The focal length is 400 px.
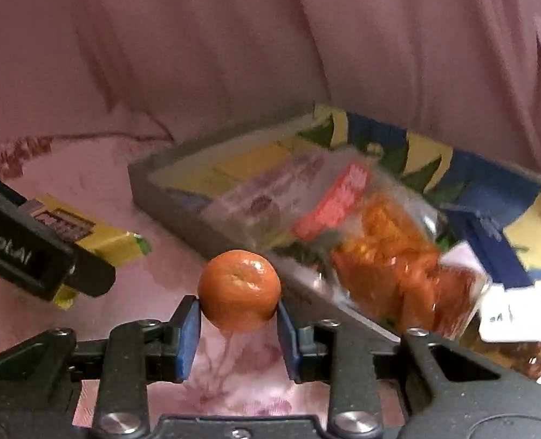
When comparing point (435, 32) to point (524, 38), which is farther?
point (435, 32)

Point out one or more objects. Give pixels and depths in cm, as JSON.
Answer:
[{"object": "tray", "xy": [175, 205], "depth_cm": 27.3}, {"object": "small orange mandarin", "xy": [239, 290], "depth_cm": 13.6}]

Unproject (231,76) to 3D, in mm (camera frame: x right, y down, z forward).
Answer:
(-47, -177, 476)

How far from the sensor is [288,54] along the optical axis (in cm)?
45.4

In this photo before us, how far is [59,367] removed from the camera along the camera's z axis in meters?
0.070

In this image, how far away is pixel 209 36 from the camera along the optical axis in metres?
0.449

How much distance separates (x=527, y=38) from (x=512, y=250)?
251 millimetres

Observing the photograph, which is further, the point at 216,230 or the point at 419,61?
the point at 419,61

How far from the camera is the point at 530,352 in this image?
16.2 centimetres

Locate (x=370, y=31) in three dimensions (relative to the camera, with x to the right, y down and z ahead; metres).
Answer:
(0.111, -0.201, 0.392)

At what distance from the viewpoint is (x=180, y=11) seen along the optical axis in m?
0.430

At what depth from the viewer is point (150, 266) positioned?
10.14 inches

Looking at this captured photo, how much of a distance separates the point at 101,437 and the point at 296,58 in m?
0.466

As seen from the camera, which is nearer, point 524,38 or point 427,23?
point 524,38

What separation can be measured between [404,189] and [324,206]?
182 mm

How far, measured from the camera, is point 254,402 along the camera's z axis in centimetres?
17.8

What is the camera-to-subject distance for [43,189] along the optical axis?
0.324 m

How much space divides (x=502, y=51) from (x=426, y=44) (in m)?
0.087
